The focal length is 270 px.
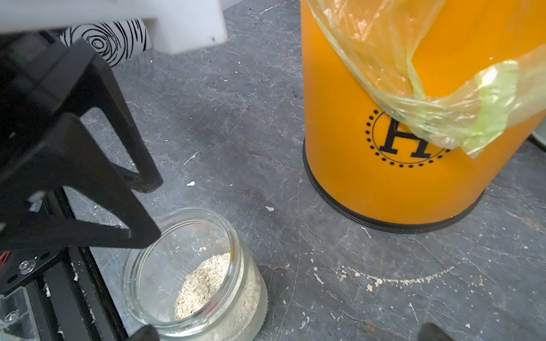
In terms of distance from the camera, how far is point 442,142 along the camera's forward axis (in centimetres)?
15.9

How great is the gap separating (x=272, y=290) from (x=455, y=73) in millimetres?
232

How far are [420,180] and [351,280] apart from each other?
0.116 metres

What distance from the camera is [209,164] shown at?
0.383 metres

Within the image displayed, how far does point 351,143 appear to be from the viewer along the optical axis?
8.97 inches

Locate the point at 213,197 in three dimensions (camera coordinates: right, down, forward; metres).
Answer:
(-0.075, 0.034, 0.348)

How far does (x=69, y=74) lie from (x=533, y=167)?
0.451 meters

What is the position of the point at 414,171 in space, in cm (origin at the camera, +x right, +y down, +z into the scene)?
(11.9, 0.1, 21.6)

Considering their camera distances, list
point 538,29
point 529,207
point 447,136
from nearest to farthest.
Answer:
point 538,29, point 447,136, point 529,207

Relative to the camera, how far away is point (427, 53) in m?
0.143

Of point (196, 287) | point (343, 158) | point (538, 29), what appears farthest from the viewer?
point (343, 158)

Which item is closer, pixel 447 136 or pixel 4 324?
pixel 447 136

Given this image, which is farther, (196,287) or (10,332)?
(10,332)

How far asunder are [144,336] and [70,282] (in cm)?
29.5

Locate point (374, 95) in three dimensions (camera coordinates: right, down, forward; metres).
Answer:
(0.066, -0.045, 0.169)

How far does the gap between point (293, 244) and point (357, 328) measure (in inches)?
3.97

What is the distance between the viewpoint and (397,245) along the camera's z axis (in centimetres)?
27.7

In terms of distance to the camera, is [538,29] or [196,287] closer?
[538,29]

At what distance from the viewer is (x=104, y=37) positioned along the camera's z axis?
604 mm

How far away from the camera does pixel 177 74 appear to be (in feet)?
1.729

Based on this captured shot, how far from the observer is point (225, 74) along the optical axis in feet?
1.661

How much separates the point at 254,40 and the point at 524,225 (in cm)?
52.6

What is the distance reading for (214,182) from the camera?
1.191ft
